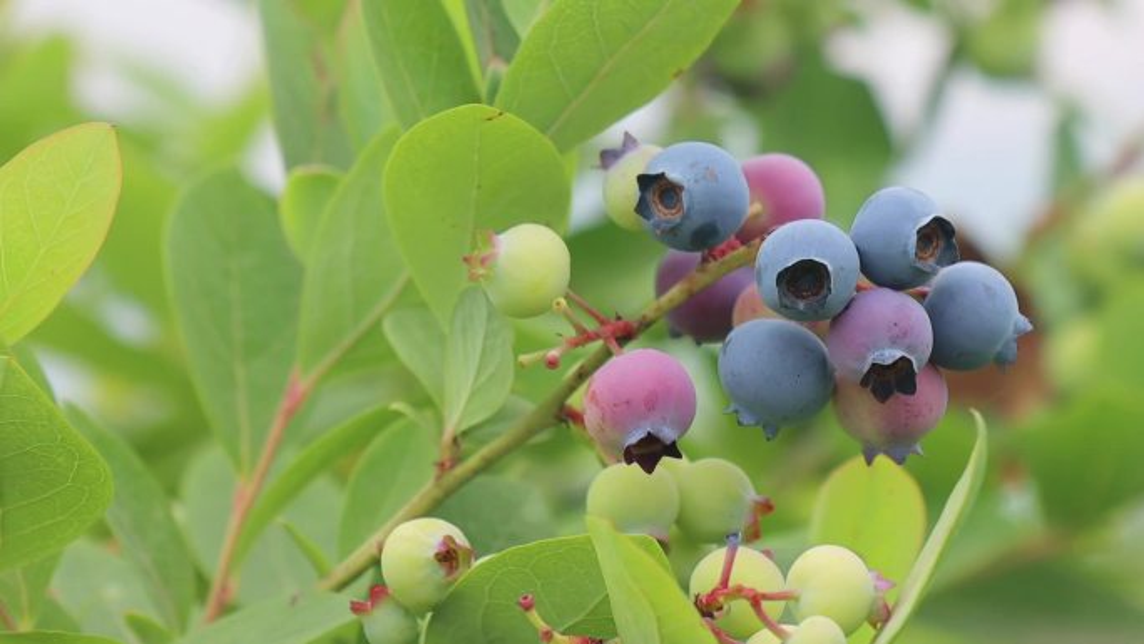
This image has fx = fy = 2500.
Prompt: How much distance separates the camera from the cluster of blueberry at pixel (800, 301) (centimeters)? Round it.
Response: I'd say 29 cm.

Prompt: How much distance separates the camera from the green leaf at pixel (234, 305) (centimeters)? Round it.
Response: I'd say 40 cm.

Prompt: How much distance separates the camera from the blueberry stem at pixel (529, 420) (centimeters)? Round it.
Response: I'd say 31 cm.

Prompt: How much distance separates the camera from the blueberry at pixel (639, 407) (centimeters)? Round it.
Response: I'd say 29 cm.

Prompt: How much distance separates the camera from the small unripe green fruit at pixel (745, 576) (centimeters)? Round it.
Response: I'd say 30 cm.

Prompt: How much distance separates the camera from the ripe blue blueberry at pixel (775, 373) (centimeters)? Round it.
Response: I'd say 30 cm.

